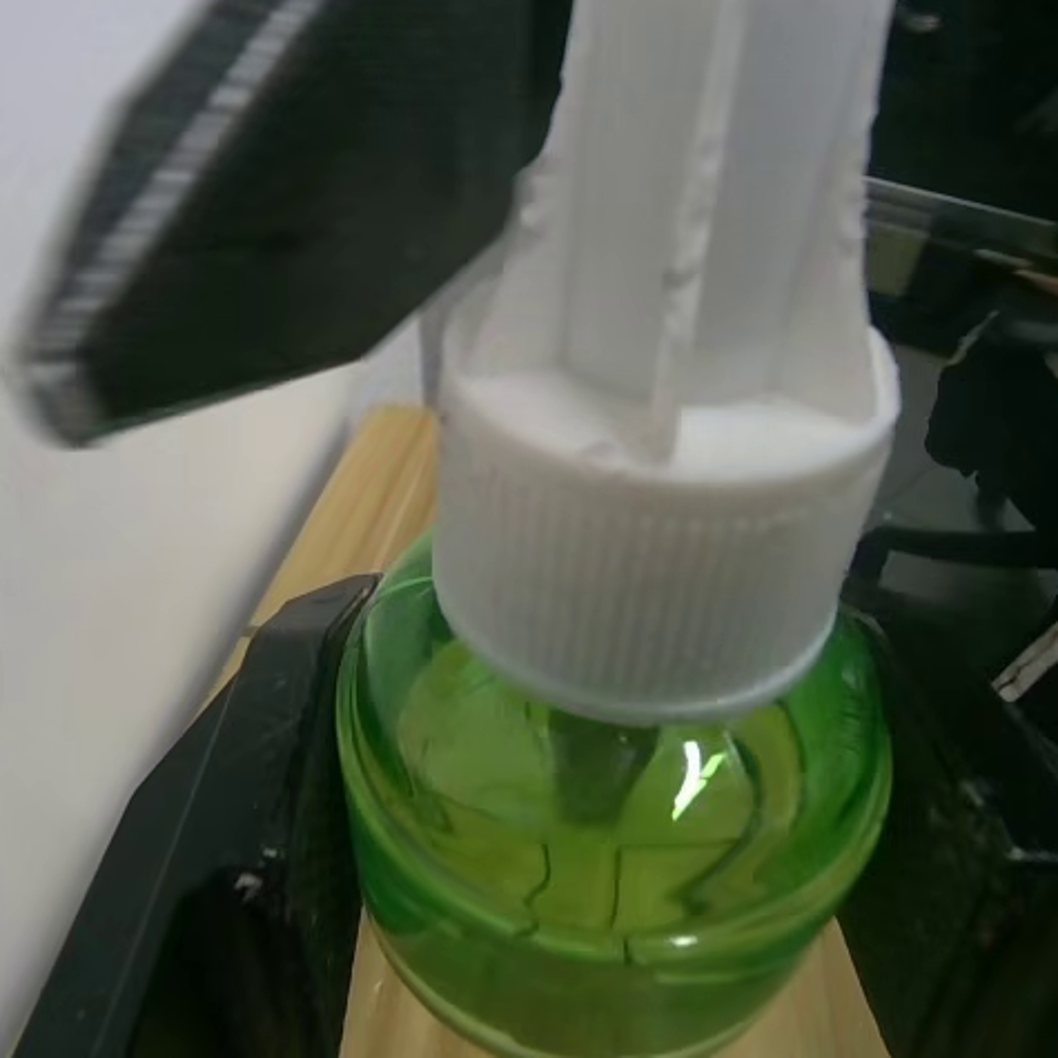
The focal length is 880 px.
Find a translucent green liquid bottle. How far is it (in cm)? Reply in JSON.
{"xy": [560, 925], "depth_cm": 6.0}
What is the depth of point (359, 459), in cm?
52.7
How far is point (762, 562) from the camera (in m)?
0.054
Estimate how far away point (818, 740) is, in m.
0.064
